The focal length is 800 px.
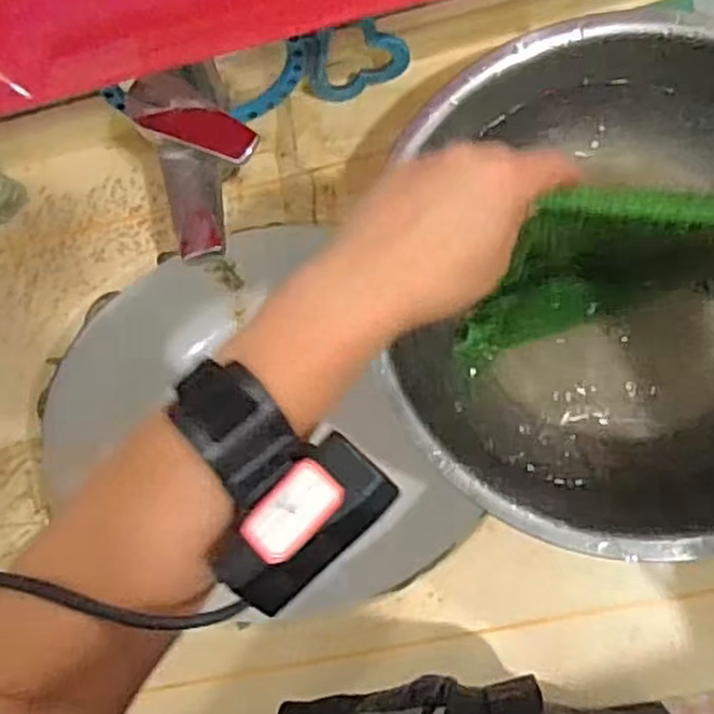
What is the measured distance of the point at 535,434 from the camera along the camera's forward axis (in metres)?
0.573

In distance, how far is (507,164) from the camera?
0.358 metres

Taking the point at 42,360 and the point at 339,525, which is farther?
the point at 42,360

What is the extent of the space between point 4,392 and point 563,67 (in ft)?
1.688

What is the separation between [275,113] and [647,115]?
294 millimetres

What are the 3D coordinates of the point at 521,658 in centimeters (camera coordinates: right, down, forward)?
(11.8, 21.5, 58.6)

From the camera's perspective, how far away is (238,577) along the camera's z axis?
0.291 metres

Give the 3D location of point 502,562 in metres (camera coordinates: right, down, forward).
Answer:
(0.106, 0.149, 0.596)

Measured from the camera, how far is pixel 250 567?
292mm

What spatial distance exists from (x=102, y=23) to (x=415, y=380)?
1.070 feet

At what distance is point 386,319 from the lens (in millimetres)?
333

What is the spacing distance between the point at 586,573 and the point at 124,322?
0.420 meters

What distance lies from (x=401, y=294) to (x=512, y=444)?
10.67 inches

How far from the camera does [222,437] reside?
12.01 inches

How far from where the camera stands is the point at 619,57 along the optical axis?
57.6 cm

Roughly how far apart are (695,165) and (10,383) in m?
0.569

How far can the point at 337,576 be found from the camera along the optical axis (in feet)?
2.261

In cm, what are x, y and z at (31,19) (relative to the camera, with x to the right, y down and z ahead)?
(-20.9, -21.8, 49.9)

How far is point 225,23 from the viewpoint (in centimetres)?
55.8
